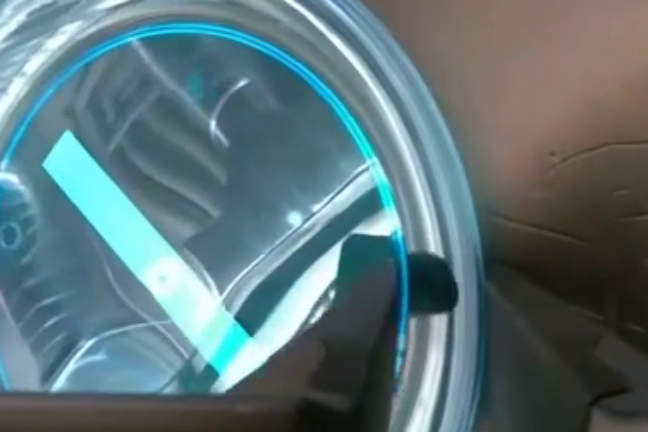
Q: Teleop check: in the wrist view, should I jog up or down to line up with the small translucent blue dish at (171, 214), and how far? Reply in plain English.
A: 0.5 cm up.
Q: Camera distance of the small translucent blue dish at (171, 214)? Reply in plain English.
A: Looks like 13.0 cm.
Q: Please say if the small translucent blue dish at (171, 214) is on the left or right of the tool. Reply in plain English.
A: Left, that's it.
